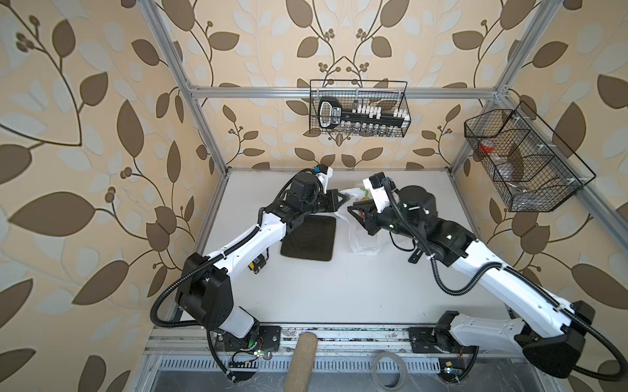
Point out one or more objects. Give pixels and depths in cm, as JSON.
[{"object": "red item in basket", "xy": [486, 145], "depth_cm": 89.5}, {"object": "side wire basket", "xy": [534, 171], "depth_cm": 73.8}]
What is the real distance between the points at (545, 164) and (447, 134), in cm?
44.3
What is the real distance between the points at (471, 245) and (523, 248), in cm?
55.7
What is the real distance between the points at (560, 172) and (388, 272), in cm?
58.8
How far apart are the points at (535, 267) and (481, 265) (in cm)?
53.8
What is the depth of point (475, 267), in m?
0.449
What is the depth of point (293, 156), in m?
1.206
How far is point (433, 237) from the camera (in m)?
0.490
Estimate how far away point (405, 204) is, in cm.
48.7
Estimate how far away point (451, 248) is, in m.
0.464
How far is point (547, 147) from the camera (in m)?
0.705
